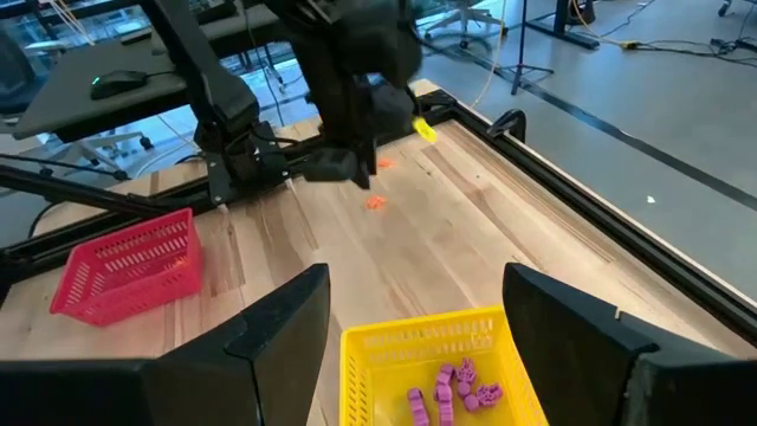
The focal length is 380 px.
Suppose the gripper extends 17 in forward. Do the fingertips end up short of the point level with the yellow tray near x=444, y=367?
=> no
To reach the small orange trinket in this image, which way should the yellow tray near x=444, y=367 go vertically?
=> up
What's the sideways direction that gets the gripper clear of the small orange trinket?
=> right
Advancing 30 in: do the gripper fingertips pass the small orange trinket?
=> yes
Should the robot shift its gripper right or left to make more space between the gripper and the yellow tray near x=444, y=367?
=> left
